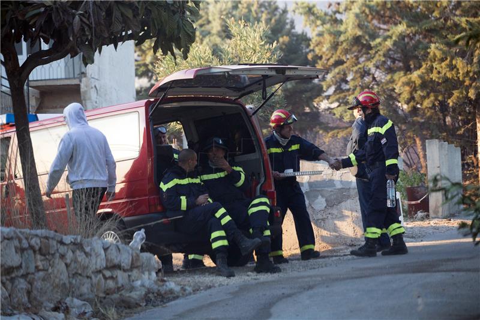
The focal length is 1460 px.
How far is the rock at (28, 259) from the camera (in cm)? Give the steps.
Edges: (28, 249), (28, 273)
True size ≈ 17.4 cm
Size in the image = 273 − 249 = 24 px
Depth = focal length × true size / size in the image = 1460 × 17.4 / 24 = 1058.5 cm
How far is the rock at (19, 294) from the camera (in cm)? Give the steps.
Edges: (19, 277), (19, 308)
True size ≈ 21.2 cm
Size in the image = 308 − 277 = 31 px
Depth = focal length × true size / size in the image = 1460 × 21.2 / 31 = 998.5 cm
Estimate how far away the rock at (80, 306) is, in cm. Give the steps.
Edges: (64, 302), (93, 310)
True size ≈ 22.4 cm
Size in the image = √((93 − 64)² + (310 − 302)²) = 30 px
Depth = focal length × true size / size in the image = 1460 × 22.4 / 30 = 1090.1 cm
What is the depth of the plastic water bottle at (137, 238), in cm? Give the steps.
Edges: (143, 228), (133, 249)
True size ≈ 21.8 cm
Size in the image = √((143 − 133)² + (249 − 228)²) = 23 px
Depth = focal length × true size / size in the image = 1460 × 21.8 / 23 = 1383.8 cm
